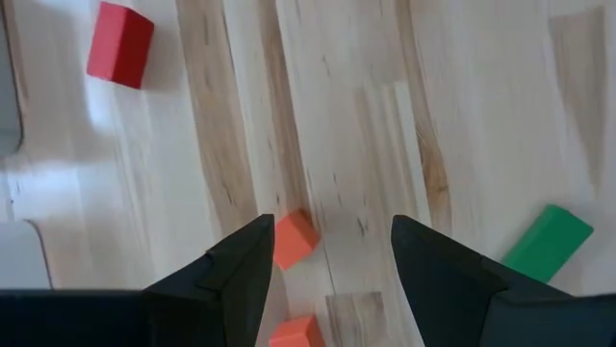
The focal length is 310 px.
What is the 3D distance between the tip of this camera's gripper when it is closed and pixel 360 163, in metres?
0.129

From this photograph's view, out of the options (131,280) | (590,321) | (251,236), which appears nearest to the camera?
(590,321)

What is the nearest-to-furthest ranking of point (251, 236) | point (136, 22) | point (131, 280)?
point (251, 236) → point (136, 22) → point (131, 280)

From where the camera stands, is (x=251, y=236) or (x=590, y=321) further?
(x=251, y=236)

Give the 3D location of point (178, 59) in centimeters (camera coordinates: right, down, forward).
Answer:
(-11.1, -9.9, 26.1)

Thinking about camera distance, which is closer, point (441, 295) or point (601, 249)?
point (441, 295)

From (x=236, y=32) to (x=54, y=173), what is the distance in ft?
0.731

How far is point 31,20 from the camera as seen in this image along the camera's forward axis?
29.3 cm

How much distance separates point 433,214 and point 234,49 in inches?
7.84

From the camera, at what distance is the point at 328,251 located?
240 mm

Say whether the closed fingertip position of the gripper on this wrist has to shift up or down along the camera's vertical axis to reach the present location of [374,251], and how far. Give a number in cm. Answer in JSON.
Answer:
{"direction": "down", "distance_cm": 3.7}

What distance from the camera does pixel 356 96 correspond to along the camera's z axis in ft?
0.755

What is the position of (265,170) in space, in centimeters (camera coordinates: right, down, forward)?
(-3.6, -0.5, 24.8)

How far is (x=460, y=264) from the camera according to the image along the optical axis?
0.071m

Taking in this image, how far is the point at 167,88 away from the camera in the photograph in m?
0.264

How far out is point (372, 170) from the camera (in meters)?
0.230

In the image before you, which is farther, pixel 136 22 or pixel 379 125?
pixel 136 22

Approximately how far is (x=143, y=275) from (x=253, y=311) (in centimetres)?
24.7

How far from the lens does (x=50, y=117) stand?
29.4cm

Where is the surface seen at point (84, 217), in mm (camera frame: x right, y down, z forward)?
(-212, 38, 290)

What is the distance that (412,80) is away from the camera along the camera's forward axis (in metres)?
0.221

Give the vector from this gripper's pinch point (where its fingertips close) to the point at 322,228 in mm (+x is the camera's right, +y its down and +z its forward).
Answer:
(0, 21, 131)

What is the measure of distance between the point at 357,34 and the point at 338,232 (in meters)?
0.148

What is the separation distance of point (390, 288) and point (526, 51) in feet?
0.617

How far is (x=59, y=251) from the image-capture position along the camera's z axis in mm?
299

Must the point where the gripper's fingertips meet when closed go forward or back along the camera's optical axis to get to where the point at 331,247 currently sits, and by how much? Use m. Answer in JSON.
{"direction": "forward", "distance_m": 0.130}

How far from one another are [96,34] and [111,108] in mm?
62
